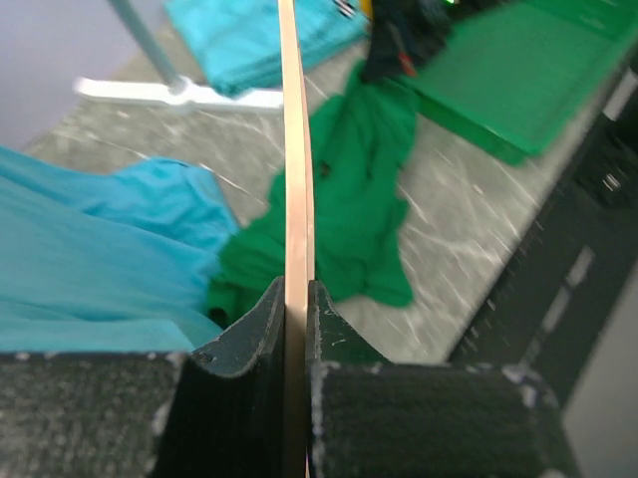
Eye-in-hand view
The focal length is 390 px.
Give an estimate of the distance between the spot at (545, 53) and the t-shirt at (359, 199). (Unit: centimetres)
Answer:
~37.7 centimetres
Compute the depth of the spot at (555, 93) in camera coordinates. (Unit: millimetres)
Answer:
~549 millimetres
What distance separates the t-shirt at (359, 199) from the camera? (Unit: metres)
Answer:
~0.495 metres
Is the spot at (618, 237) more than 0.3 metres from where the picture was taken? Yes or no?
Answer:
yes
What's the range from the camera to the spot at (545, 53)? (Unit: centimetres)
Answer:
~57.6 centimetres
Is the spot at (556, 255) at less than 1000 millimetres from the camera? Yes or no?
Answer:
yes
